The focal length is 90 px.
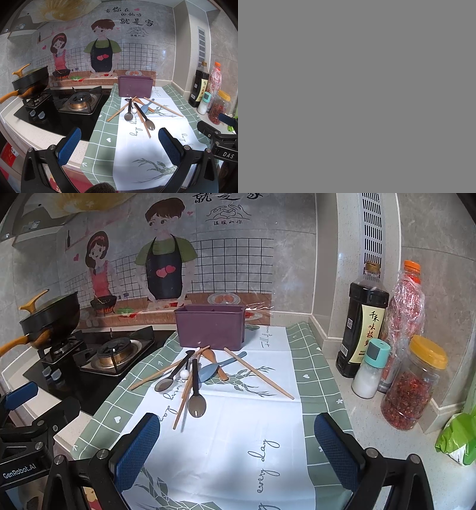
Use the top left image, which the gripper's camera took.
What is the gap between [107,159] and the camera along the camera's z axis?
201 millimetres

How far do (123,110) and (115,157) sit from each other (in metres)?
0.225

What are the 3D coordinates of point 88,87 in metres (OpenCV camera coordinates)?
(-0.238, -0.101, 0.664)

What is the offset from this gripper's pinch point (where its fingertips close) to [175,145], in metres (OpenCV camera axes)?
(0.052, 0.007, -0.066)

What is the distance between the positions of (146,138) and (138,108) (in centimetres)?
15.3

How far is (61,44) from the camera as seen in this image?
536 millimetres

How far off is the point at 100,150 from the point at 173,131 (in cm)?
25.7

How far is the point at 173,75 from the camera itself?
60.4 centimetres

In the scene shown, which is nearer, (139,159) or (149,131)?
(139,159)

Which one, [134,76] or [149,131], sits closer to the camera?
[149,131]

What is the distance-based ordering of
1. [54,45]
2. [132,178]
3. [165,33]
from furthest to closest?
[54,45]
[165,33]
[132,178]

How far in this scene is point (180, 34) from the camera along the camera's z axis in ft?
1.260

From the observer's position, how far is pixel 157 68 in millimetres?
596

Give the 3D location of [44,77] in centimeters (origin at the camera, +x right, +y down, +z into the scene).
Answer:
(-52.9, -16.6, 47.0)

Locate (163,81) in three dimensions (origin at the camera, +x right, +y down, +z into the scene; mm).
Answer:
(338, -142, 631)

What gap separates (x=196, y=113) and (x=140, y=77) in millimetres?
371

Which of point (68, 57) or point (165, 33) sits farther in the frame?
point (68, 57)

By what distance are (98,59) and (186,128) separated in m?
0.661

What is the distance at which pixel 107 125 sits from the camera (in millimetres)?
308

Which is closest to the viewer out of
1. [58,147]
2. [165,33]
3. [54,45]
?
[58,147]

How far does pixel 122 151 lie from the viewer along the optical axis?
0.225 meters

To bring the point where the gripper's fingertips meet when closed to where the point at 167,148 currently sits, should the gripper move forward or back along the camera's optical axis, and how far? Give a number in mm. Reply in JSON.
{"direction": "back", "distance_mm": 54}

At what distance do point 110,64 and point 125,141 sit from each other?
52.7cm

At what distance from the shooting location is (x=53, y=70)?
0.649 m

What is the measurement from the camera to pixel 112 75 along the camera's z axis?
65.4cm

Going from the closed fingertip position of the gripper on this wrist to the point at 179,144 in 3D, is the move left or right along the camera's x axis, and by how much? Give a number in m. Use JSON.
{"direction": "right", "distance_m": 0.056}

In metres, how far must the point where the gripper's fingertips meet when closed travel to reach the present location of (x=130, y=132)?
0.180
